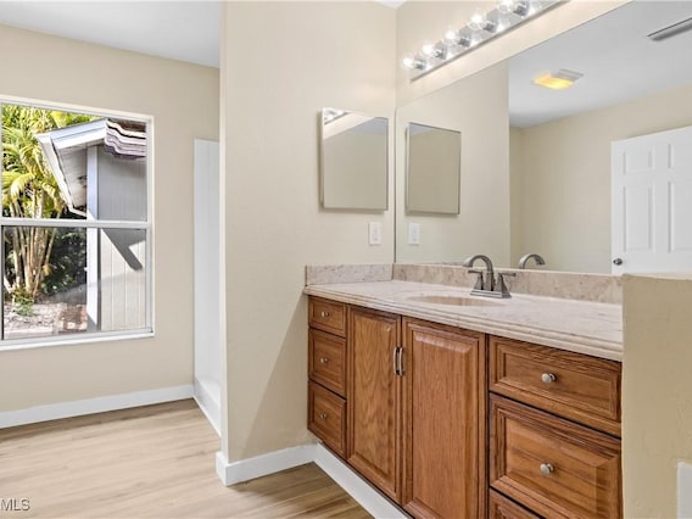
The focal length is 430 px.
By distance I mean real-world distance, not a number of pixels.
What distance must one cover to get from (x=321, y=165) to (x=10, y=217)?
2.06 meters

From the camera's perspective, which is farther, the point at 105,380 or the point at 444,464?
the point at 105,380

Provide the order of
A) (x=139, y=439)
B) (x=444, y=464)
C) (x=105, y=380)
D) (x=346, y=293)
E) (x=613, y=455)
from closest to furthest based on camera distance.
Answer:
(x=613, y=455), (x=444, y=464), (x=346, y=293), (x=139, y=439), (x=105, y=380)

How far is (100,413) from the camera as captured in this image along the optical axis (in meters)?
2.81

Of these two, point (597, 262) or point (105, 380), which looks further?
point (105, 380)

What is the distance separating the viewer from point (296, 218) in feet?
6.97

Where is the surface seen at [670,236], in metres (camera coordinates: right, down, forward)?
(1.00, -0.07, 1.35)

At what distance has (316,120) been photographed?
7.14 ft

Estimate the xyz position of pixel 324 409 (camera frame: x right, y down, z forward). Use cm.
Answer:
(-10, 71, 202)

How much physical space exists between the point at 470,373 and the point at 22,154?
303cm

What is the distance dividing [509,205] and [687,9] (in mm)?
832

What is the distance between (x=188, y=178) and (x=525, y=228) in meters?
2.37

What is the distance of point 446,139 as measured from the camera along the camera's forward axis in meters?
2.18

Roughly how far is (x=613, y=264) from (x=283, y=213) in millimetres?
1379

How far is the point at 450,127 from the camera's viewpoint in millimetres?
2151

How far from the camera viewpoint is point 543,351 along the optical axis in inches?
41.6

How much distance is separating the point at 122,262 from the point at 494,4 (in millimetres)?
2751

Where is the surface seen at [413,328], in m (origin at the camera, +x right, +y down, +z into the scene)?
(0.23, 0.24, 1.49)

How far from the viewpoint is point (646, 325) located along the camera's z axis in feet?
1.89

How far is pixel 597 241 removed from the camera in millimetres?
1556

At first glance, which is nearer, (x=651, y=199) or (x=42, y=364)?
(x=651, y=199)

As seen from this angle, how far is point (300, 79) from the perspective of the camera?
213cm

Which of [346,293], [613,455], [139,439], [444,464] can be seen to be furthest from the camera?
[139,439]
